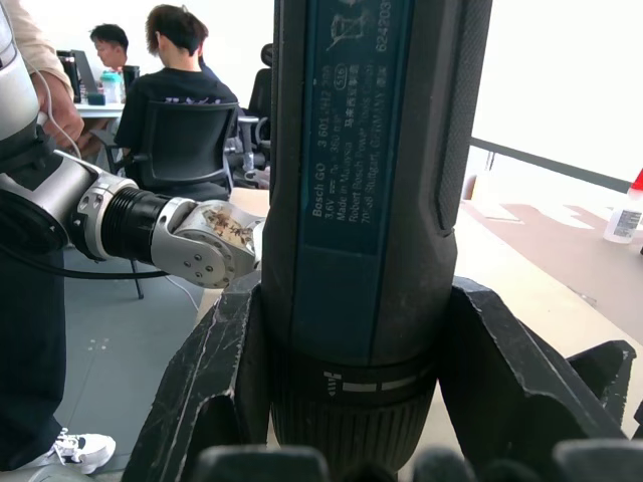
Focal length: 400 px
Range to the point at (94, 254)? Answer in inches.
11.6 in
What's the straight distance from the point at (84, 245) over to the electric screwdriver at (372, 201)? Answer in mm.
293 mm
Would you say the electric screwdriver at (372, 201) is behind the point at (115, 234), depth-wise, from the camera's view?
no
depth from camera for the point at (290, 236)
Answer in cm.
6.8 cm
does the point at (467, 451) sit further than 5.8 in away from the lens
no
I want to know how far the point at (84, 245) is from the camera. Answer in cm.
28.9 cm
